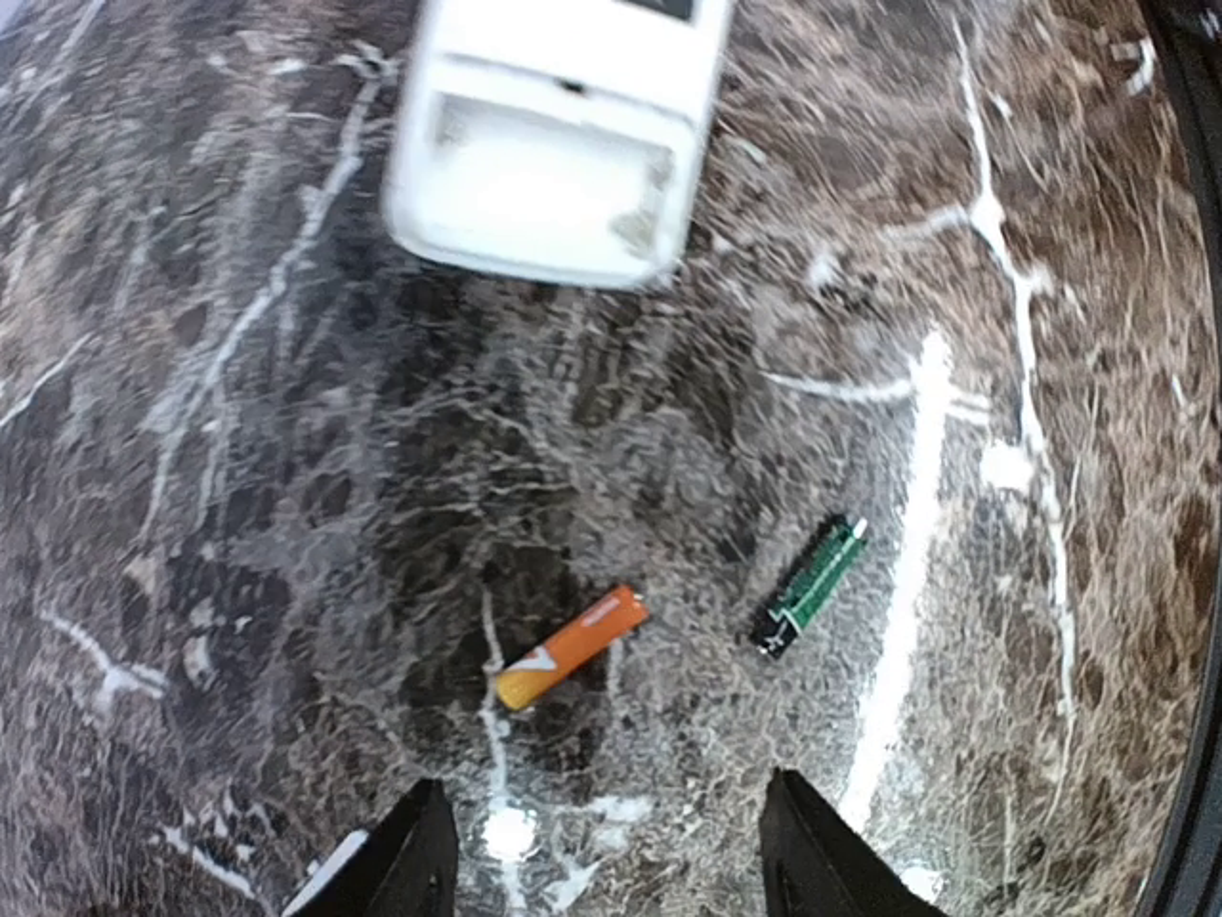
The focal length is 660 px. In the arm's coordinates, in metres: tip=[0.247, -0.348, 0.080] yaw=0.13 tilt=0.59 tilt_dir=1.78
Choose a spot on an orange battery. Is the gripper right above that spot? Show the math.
Orange battery: at (569, 648)
Going straight down, the gripper lands at: (623, 714)
Gap right in the image ≈ -0.013 m
Gap up in the image ≈ 0.019 m
Image right, in the arm's axes = (cos(yaw), sin(yaw)) = (cos(0.13), sin(0.13)) = (0.992, 0.130)
Image up, in the arm's axes = (-sin(yaw), cos(yaw)) = (-0.130, 0.992)
Move = gap right · image right + gap up · image up = -0.013 · (0.992, 0.130) + 0.019 · (-0.130, 0.992) = (-0.015, 0.017) m
Target = tip + move = (0.247, -0.348) + (-0.015, 0.017) = (0.232, -0.331) m
Length of the move = √((-0.015)² + 0.017²) = 0.023 m
Lined up (within 0.02 m)? 0.023 ≥ 0.02, so no
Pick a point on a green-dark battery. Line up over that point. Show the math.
Green-dark battery: at (812, 583)
Going straight down, the gripper lands at: (623, 714)
Gap right in the image ≈ 0.048 m
Gap up in the image ≈ 0.033 m
Image right, in the arm's axes = (cos(yaw), sin(yaw)) = (cos(0.13), sin(0.13)) = (0.992, 0.130)
Image up, in the arm's axes = (-sin(yaw), cos(yaw)) = (-0.130, 0.992)
Move = gap right · image right + gap up · image up = 0.048 · (0.992, 0.130) + 0.033 · (-0.130, 0.992) = (0.043, 0.039) m
Target = tip + move = (0.247, -0.348) + (0.043, 0.039) = (0.290, -0.309) m
Length of the move = √(0.043² + 0.039²) = 0.058 m
Lined up before moving (within 0.02 m)? 0.058 ≥ 0.02, so no
